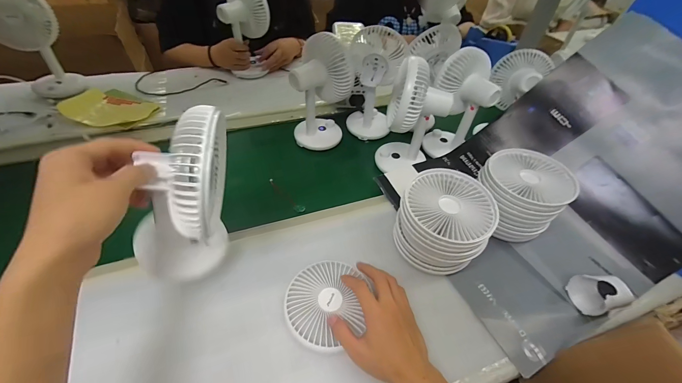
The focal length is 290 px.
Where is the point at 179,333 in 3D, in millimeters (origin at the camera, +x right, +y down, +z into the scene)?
(-211, 186, 385)

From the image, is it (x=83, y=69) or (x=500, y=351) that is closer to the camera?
(x=500, y=351)

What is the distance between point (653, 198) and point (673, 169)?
5.9 cm

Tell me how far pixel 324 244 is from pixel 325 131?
1.001 ft

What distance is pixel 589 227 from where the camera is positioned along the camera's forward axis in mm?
532

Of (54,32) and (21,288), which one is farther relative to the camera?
(54,32)

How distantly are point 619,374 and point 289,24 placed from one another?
112.6 centimetres

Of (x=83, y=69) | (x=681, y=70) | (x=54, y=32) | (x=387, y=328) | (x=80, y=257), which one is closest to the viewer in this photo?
(x=80, y=257)

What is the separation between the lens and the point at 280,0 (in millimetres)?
923

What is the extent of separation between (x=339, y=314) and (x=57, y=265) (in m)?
0.30

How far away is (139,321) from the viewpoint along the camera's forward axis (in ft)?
1.33

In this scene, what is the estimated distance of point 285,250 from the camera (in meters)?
0.50

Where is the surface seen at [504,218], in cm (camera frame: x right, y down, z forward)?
(26.5, 4.4, 47.8)

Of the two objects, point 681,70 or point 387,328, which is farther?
point 681,70

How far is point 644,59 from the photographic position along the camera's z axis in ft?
1.75

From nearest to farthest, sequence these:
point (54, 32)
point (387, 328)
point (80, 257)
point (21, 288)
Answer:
point (21, 288)
point (80, 257)
point (387, 328)
point (54, 32)

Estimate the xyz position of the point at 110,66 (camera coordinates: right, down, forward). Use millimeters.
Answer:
(-919, -498, 1173)

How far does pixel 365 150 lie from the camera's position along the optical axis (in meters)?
0.72

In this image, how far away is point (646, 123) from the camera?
1.776 ft

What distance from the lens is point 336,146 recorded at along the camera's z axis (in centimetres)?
71.6

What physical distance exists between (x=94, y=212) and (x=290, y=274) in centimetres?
30.7

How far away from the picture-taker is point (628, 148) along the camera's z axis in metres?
0.53

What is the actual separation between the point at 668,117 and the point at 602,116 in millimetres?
91
